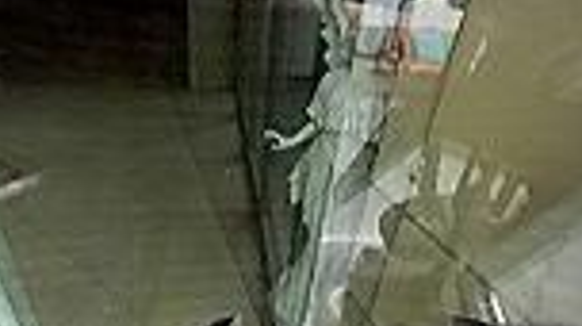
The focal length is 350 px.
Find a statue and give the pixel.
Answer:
[338, 166]

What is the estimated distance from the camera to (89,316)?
1.272m

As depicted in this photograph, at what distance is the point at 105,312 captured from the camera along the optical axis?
129.3 centimetres

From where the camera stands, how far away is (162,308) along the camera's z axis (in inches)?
51.07

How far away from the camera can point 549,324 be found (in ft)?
0.939

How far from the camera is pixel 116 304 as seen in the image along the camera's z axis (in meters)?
1.314
